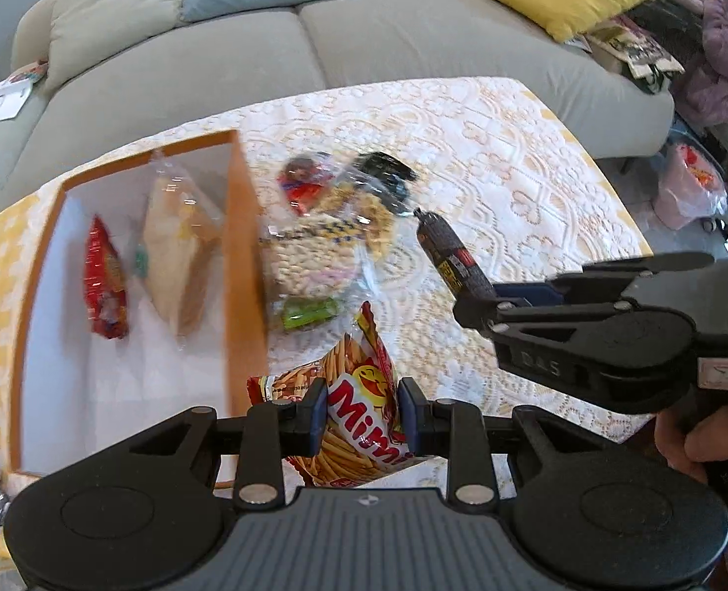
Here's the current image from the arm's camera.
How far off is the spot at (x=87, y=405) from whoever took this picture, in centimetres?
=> 29.5 cm
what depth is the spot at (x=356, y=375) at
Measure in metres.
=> 0.139 m
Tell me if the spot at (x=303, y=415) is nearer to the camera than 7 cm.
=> no
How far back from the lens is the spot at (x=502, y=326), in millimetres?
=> 162 mm
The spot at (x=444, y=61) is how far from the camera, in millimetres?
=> 580 mm
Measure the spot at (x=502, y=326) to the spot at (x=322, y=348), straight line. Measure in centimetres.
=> 20.3 cm
